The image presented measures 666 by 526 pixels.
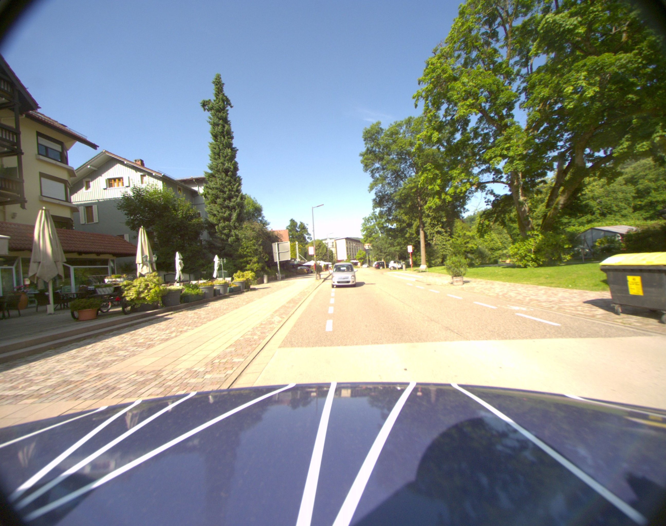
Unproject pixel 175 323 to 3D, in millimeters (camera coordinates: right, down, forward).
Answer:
(-5256, 1908, 7754)

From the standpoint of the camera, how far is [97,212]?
77.2ft

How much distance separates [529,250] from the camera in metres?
15.8

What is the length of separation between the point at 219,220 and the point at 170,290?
1485 centimetres

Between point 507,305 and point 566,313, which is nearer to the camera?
point 566,313

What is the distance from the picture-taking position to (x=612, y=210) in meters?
54.1

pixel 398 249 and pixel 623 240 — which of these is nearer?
pixel 623 240

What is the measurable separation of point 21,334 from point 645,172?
98319 millimetres

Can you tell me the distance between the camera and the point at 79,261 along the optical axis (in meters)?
16.2

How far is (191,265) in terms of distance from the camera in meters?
20.8

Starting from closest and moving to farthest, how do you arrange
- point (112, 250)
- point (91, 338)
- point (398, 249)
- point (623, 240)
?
point (91, 338)
point (112, 250)
point (623, 240)
point (398, 249)

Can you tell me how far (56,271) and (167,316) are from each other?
16.4 ft

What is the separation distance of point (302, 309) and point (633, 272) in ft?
28.9

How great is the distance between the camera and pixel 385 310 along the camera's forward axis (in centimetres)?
810

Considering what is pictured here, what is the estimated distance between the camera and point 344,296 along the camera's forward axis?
1191 cm

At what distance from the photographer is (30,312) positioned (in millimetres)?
11460

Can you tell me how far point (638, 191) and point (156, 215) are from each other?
99.0 m

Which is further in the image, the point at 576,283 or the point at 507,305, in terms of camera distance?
the point at 576,283

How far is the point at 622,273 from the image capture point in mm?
5380

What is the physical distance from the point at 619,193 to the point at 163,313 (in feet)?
273

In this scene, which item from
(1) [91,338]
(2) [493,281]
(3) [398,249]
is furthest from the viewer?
(3) [398,249]

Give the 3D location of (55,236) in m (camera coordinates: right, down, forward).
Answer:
(-11.04, -1.15, 9.25)

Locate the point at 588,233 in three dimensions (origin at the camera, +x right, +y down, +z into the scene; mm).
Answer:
(29465, -3680, 27087)
